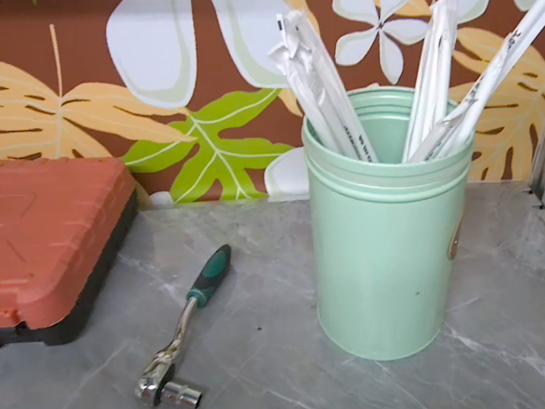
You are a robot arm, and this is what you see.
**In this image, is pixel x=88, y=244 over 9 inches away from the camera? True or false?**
true

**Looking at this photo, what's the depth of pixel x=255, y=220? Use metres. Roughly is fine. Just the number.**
0.48

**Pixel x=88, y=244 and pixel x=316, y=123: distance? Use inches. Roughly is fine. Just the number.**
9

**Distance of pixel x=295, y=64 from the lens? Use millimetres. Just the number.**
275

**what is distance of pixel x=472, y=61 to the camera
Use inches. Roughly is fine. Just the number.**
18

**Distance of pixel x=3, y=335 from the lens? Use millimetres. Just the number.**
360

